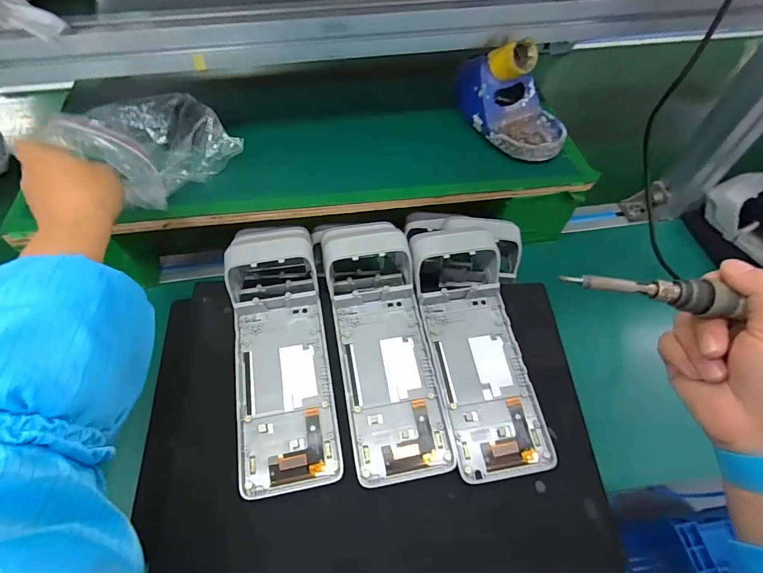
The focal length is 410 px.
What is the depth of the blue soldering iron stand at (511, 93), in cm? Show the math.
Opposite edges: (496, 47), (537, 162)
True size: about 13.4 cm
Size in the image = sqrt((537 - 496)^2 + (162 - 47)^2) = 122 px
Depth = focal length * true size / size in the image = 410 * 13.4 / 122 = 45.0 cm
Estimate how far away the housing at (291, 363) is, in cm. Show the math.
Opposite edges: (273, 227), (293, 492)
True size: about 23.0 cm
Size in the image = sqrt((293 - 273)^2 + (492 - 227)^2) = 266 px
Depth = focal length * true size / size in the image = 410 * 23.0 / 266 = 35.5 cm
